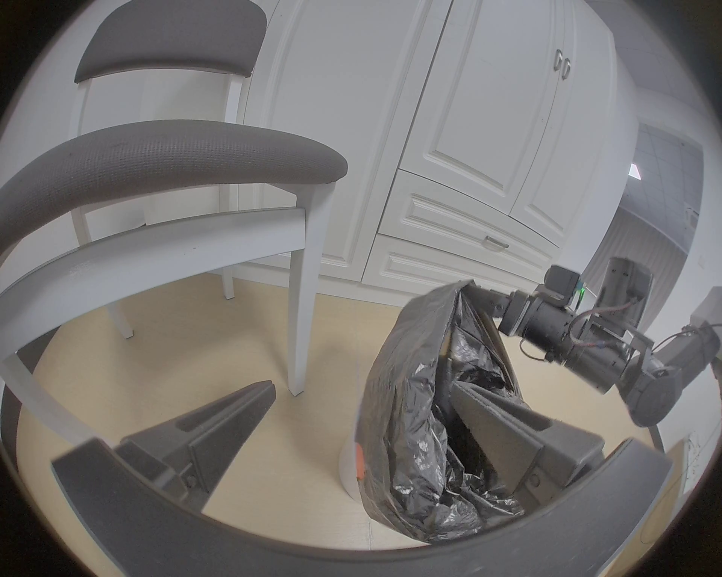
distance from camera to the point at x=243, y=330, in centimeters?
47.0 cm
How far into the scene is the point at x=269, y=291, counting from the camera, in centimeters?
61.7 cm
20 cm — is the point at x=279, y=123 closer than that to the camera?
no
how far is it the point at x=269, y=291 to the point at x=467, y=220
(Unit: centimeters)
66.4 cm
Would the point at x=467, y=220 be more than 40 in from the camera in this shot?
no
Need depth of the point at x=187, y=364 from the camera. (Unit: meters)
0.341 m
